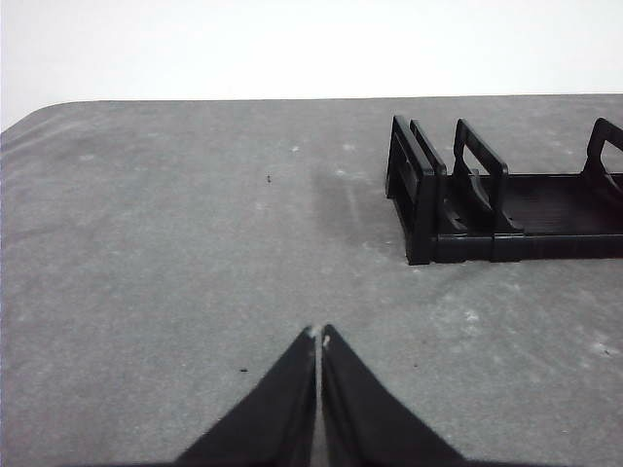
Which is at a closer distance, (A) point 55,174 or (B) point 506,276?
(B) point 506,276

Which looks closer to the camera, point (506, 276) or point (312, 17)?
point (506, 276)

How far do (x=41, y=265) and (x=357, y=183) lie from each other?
288 mm

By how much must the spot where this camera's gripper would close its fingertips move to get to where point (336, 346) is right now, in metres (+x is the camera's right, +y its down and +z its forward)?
(0.003, -0.002, -0.016)

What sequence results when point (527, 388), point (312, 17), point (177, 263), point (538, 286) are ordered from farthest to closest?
1. point (312, 17)
2. point (177, 263)
3. point (538, 286)
4. point (527, 388)

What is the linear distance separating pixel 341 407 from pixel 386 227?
0.309 meters

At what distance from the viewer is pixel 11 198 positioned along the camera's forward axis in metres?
0.426

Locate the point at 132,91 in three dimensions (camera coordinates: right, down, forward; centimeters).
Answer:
(-29.0, -22.1, 69.1)

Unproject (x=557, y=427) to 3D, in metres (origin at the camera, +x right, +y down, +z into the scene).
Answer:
(0.121, 0.099, 0.226)

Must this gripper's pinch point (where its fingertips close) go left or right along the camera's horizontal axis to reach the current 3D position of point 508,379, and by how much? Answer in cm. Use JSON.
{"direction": "right", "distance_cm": 10.6}

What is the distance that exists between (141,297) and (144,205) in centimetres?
13.4

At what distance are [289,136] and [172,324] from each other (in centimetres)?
34.2

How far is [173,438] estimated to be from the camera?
22.0 centimetres

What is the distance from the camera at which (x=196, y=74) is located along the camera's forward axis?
0.682 meters

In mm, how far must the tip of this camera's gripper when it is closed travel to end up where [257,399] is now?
41

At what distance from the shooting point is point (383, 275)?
1.079 feet

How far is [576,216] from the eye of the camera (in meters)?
0.389

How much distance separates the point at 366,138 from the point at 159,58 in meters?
0.349

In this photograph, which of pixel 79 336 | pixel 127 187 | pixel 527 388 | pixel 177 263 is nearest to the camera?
pixel 527 388

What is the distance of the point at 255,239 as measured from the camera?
0.369 metres

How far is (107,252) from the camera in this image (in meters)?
0.353

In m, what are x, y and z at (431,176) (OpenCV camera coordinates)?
(0.077, -0.039, 0.303)

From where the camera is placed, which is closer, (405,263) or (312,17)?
(405,263)

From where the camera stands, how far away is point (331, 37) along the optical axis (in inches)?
26.15

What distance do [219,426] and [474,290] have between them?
0.892 ft

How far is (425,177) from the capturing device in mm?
303

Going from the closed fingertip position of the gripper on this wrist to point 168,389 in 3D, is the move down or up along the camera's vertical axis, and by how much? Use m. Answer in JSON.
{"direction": "down", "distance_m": 0.056}
